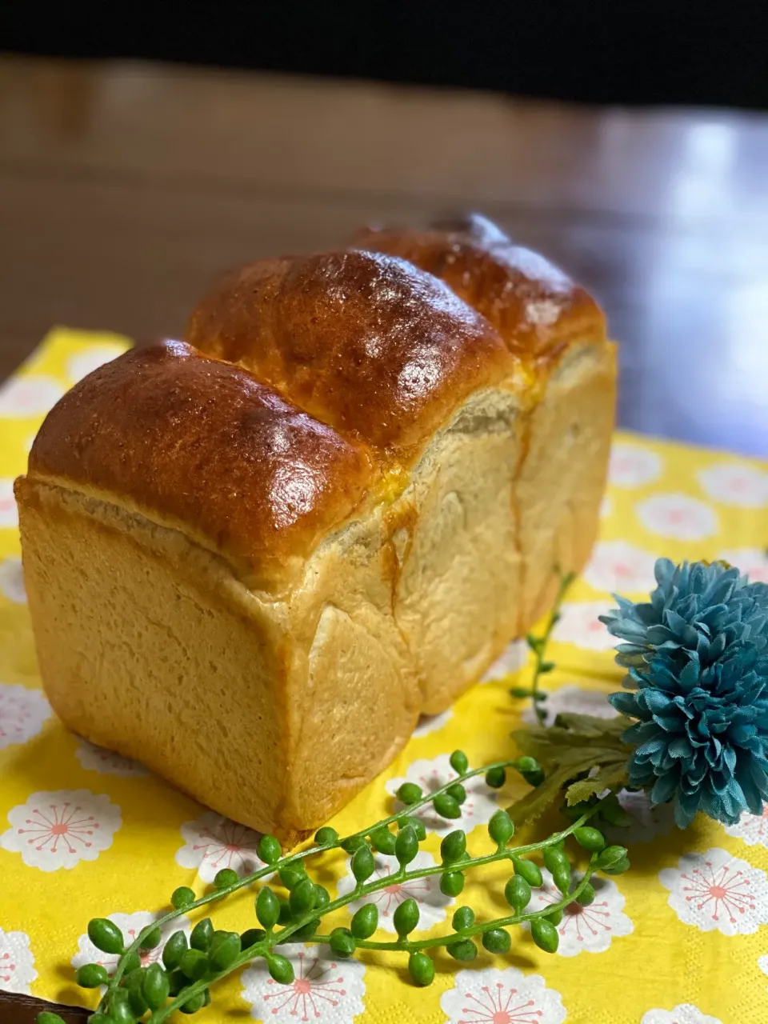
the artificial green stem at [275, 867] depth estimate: 46.7 cm
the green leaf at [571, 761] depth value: 51.3 cm
